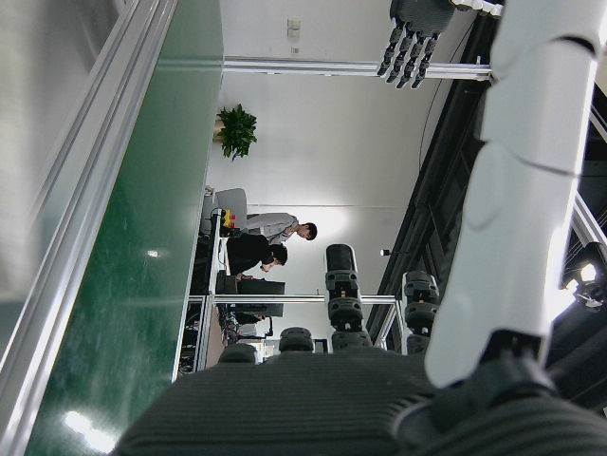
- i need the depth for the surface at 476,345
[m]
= 0.092
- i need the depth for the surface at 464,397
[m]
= 0.086
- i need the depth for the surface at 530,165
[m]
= 0.094
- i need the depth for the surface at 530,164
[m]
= 0.094
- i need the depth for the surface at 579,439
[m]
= 0.070
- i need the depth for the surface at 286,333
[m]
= 0.197
